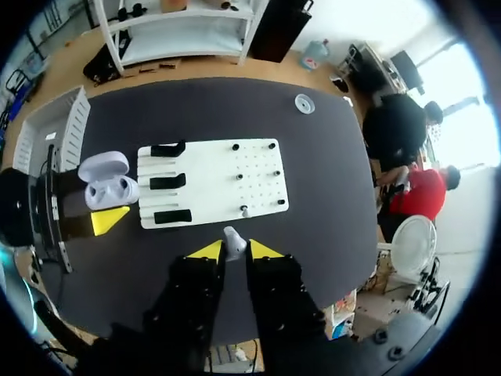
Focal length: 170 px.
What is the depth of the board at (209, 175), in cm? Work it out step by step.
True size ≈ 16.1 cm
Opposite edges: (206, 140), (215, 222)
Apparent size = √((215 − 206)² + (222 − 140)²) = 82 px
Distance from the camera = focal length × true size / apparent size = 170 × 16.1 / 82 = 33.4 cm
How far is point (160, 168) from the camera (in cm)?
28.8
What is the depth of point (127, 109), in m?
0.29
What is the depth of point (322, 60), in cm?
128.3
